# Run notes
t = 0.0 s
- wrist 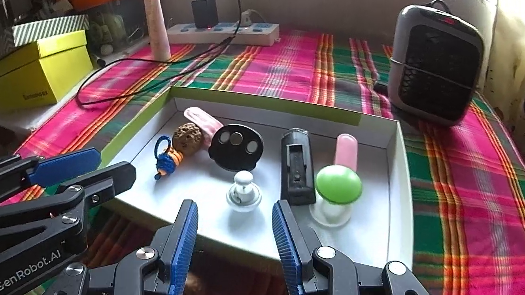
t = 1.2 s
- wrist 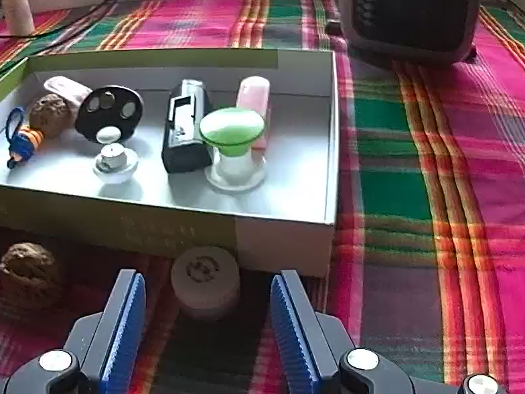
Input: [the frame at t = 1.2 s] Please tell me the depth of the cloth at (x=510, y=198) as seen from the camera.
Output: 18.4 cm
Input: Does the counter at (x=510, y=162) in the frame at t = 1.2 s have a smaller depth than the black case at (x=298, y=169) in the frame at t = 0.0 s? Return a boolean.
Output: false
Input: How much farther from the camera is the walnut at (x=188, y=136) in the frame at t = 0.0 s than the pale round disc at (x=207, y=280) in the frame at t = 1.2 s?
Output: 5.9 cm
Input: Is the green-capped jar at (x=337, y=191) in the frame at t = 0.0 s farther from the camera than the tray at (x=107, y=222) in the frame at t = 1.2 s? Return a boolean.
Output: false
